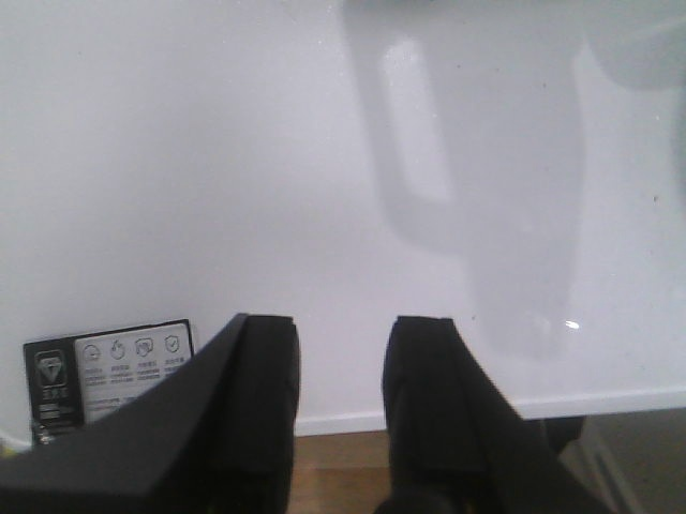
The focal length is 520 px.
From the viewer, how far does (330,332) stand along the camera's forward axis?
0.308 metres

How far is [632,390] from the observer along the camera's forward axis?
0.862 feet

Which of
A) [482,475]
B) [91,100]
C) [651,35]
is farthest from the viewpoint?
[91,100]

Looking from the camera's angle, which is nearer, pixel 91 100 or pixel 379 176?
pixel 379 176

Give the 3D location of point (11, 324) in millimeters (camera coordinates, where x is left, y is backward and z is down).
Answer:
(235, -374, 65)

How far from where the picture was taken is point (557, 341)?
0.272 meters

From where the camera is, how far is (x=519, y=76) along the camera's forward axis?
0.276 m

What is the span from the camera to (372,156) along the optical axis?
0.300 meters

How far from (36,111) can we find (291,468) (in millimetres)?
370

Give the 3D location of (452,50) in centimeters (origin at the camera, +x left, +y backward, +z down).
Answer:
(-5.9, -28.6, -9.9)

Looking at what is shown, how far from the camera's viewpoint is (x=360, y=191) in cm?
30.2

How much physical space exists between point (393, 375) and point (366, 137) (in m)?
0.221

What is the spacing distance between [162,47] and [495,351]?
0.901 feet

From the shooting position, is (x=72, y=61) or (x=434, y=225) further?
(x=72, y=61)

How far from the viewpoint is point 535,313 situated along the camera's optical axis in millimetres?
275

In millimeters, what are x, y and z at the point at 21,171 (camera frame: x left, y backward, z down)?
(226, -372, -43)

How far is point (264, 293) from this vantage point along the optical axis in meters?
0.320

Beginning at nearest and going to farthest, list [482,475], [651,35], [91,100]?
1. [482,475]
2. [651,35]
3. [91,100]

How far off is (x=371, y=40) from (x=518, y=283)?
0.157m

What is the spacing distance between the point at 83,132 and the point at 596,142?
0.316 meters

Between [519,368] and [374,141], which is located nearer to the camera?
[519,368]

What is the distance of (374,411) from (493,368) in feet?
0.235

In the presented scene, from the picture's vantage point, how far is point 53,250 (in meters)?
0.364
